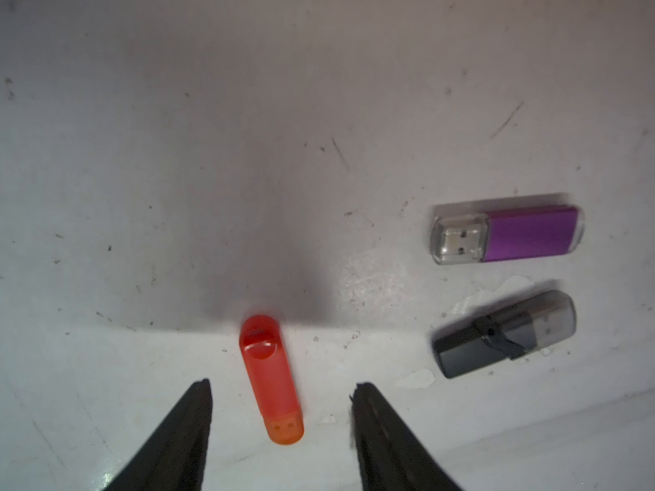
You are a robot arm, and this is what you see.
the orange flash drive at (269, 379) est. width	2 cm.
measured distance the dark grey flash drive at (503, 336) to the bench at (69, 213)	17 cm.
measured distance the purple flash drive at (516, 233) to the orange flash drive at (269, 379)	11 cm.
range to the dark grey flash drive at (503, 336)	11 cm.
